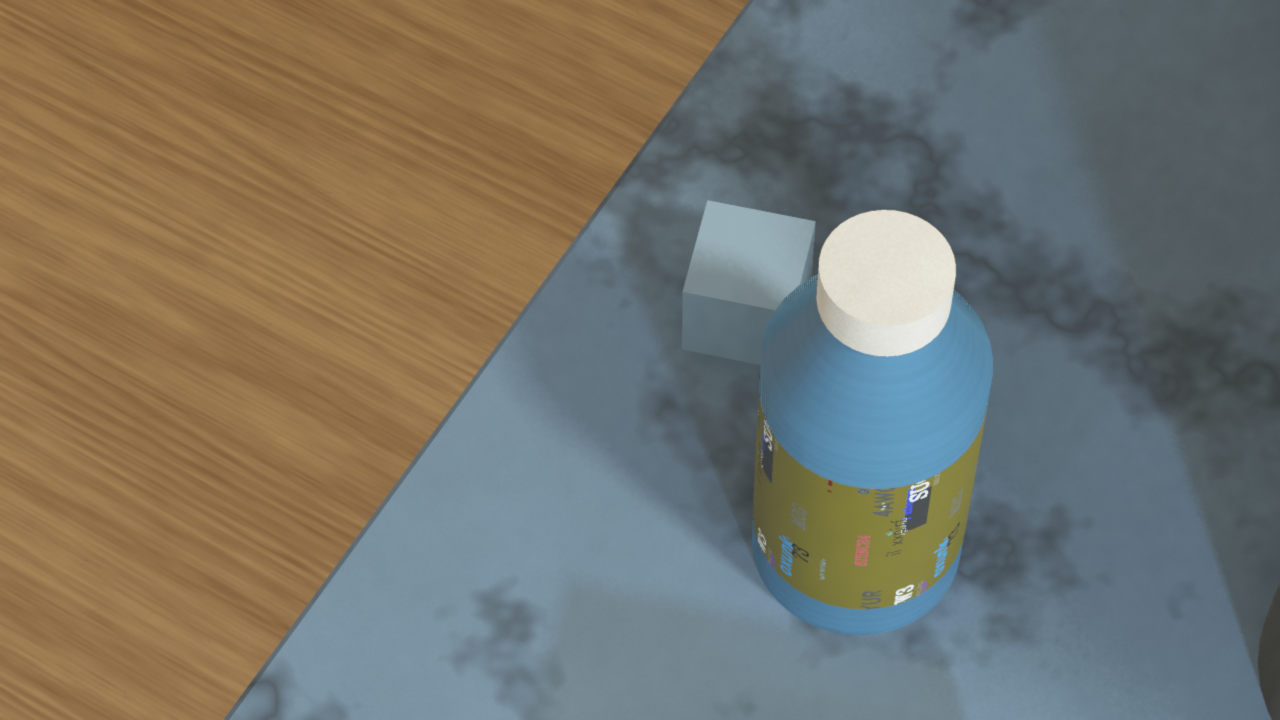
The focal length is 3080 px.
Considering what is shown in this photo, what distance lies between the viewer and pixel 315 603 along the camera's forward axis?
0.78 metres

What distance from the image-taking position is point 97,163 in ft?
5.64

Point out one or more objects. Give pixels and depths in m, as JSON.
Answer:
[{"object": "bottle", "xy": [869, 429], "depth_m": 0.692}]

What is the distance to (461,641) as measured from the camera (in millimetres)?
774

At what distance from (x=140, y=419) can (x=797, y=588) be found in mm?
925

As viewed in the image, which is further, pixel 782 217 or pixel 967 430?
pixel 782 217

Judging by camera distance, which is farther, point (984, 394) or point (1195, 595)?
point (1195, 595)

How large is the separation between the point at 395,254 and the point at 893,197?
87.1 cm

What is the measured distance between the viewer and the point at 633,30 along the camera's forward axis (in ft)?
5.79

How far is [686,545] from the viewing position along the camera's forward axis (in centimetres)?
78.8

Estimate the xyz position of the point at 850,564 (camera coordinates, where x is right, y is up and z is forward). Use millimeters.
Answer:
(51, -49, 741)

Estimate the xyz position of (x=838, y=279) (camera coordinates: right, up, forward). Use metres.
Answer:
(0.043, 0.018, 0.674)

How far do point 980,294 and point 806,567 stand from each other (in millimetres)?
113

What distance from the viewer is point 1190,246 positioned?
83.2 centimetres

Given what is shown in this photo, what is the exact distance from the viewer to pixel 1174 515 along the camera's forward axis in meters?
0.79

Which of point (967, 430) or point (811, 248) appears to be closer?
point (967, 430)

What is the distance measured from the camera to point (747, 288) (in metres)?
0.79
